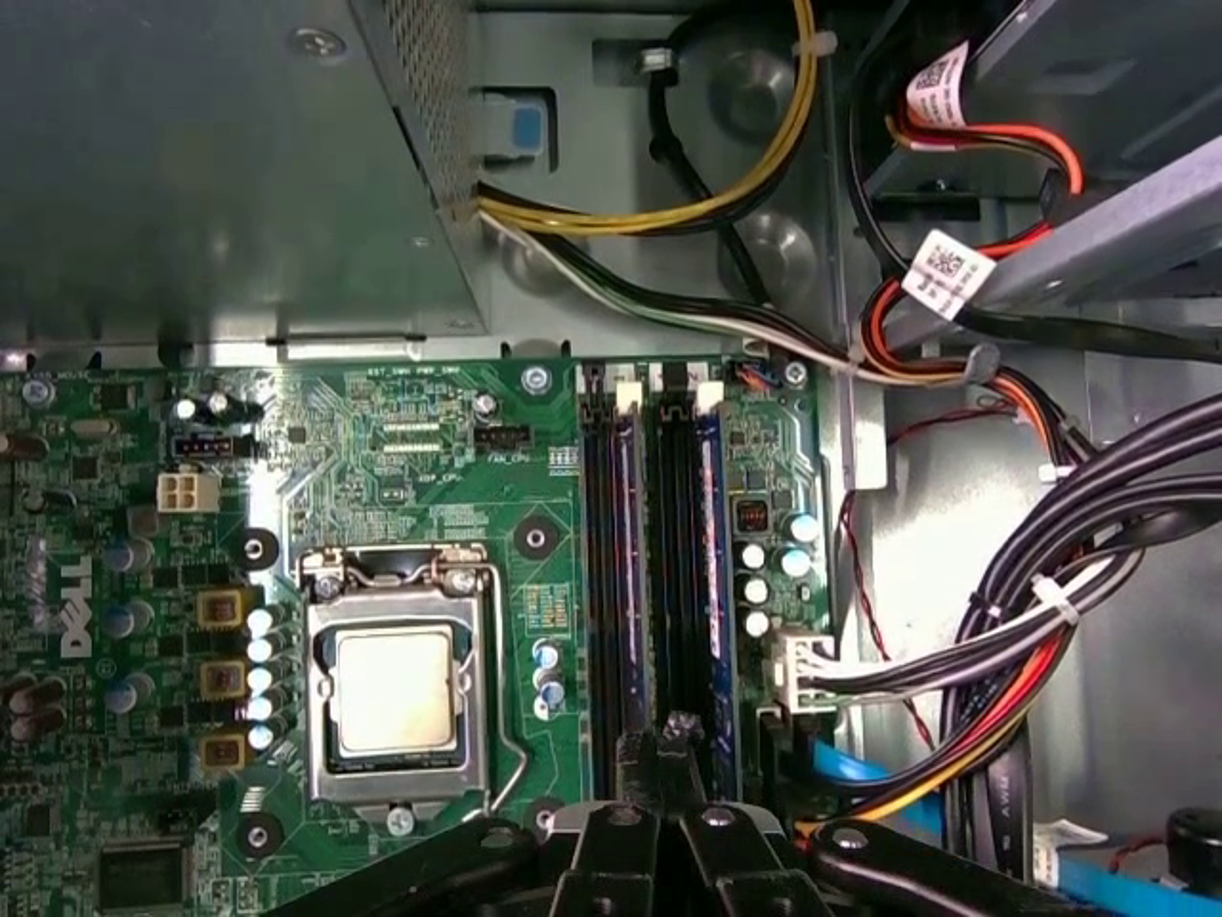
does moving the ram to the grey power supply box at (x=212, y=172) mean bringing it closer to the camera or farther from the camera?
Closer
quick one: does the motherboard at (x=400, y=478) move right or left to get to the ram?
Right
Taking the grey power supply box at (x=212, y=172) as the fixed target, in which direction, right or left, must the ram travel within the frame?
Left
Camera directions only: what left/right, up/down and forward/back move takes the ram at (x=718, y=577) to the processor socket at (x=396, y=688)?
8.3 cm left, then 3.0 cm down, then 0.6 cm forward
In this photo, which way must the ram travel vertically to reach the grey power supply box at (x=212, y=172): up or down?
Up
